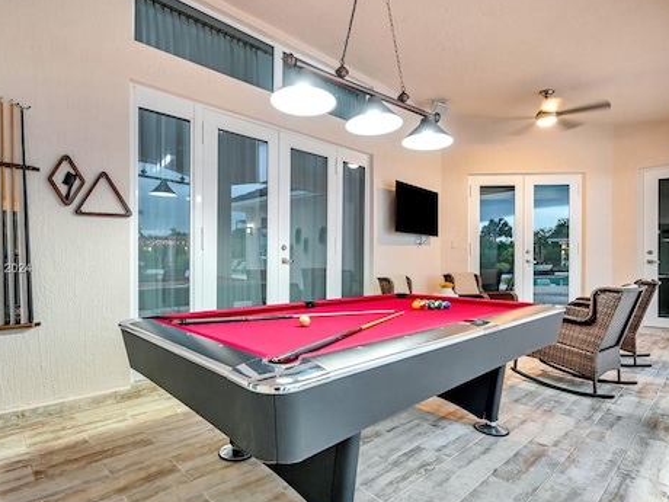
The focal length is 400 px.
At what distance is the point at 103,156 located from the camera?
8.70ft

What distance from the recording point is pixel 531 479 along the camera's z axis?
1813 mm

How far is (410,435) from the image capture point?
221 cm

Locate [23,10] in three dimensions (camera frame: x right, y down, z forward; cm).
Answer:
(-190, -146, 237)

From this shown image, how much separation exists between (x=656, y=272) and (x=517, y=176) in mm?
2281

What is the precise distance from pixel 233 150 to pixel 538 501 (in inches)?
126

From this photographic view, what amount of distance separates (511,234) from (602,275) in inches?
54.8

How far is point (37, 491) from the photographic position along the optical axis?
5.20ft

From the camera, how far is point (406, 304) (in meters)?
2.64

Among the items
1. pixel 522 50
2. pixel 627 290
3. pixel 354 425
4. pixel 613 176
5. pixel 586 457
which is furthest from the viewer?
pixel 613 176

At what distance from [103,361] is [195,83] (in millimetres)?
2220

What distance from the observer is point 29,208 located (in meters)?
2.34

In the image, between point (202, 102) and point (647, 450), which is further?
point (202, 102)

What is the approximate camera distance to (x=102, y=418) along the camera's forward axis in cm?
233

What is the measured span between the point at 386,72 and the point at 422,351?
4.09 metres

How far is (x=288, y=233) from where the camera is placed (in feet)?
13.1

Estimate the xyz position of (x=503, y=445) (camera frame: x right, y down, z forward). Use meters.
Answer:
(0.90, 1.05, 2.13)

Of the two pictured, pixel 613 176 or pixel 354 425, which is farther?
pixel 613 176

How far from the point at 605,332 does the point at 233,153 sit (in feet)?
10.6

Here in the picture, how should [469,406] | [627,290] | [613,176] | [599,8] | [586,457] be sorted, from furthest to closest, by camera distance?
[613,176]
[599,8]
[627,290]
[469,406]
[586,457]

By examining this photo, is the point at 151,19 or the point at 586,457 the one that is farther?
the point at 151,19

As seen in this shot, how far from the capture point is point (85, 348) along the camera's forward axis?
253cm

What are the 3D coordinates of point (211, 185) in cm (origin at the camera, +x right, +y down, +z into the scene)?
(-105, -55, 333)
